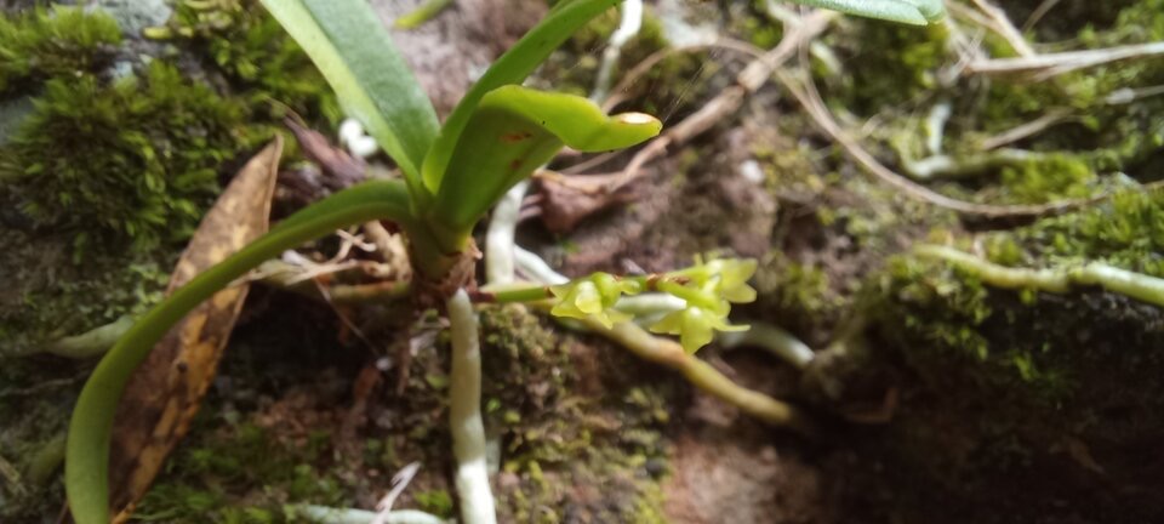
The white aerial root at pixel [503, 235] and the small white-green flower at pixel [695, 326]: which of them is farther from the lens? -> the white aerial root
